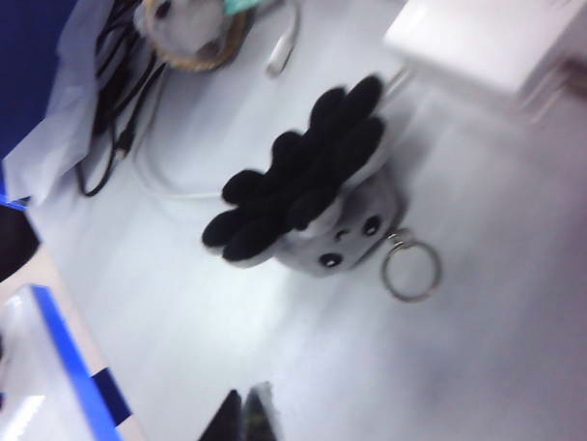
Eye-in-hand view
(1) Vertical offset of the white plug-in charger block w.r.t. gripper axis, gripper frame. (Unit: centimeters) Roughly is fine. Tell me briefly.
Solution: Should be 5 cm up.
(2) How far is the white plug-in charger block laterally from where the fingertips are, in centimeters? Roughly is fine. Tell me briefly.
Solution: Around 8 cm to the right.
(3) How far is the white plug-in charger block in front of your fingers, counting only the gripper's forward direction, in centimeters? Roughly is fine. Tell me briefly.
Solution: 10 cm.
